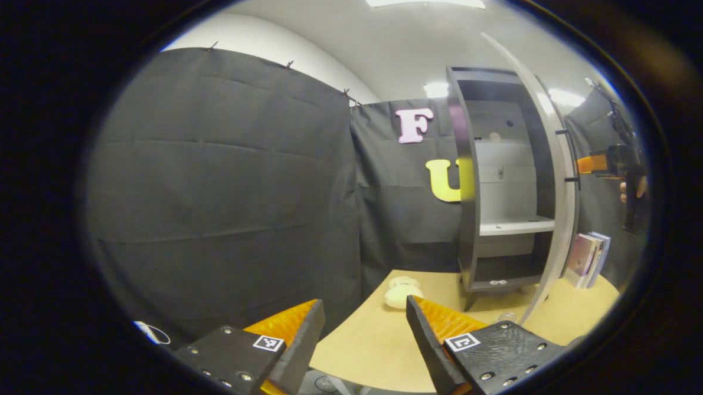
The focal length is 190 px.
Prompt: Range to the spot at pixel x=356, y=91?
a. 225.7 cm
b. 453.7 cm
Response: a

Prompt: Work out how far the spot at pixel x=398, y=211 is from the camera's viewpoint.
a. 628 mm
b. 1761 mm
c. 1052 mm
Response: c

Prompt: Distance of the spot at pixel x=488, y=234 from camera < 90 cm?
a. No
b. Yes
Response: b

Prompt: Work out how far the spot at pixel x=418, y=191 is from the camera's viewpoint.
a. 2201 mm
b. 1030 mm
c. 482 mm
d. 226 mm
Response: b

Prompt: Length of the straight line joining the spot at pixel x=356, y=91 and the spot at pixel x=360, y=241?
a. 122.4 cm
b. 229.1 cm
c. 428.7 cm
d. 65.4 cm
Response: b

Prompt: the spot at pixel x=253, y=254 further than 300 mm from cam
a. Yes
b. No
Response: a

